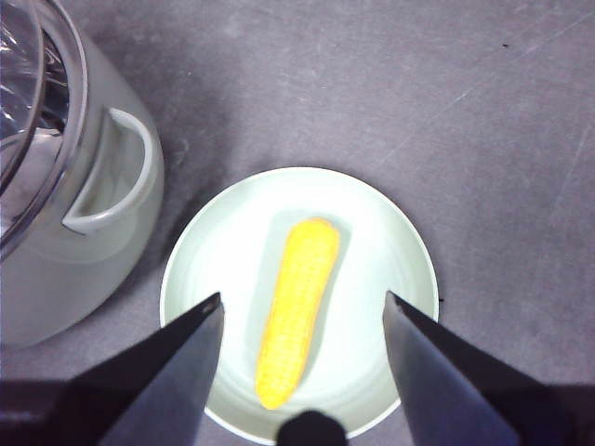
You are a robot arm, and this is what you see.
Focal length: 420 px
Given that the corn won't move, must the plate at (399, 250) go left or right to reach it?
A: right
B: left
B: left
is the corn less than 2.1 cm across
A: Yes
B: No
B: No
